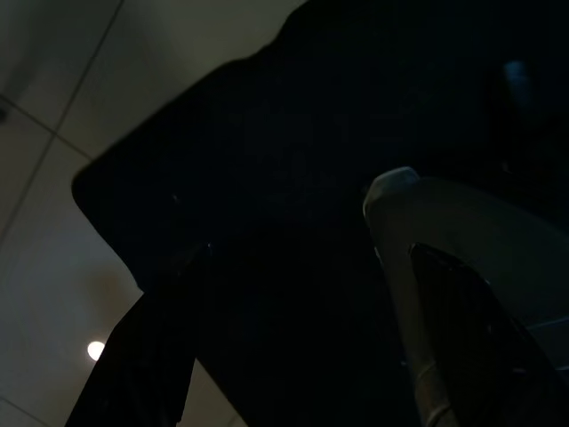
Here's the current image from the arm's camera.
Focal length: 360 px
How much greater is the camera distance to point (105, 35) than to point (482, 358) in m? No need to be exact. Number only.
0.56
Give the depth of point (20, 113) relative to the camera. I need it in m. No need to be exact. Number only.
0.68
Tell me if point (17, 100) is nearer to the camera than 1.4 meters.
Yes
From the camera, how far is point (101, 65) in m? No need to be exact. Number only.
0.65
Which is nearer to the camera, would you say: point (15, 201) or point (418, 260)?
point (418, 260)
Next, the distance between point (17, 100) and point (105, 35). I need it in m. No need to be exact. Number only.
0.21
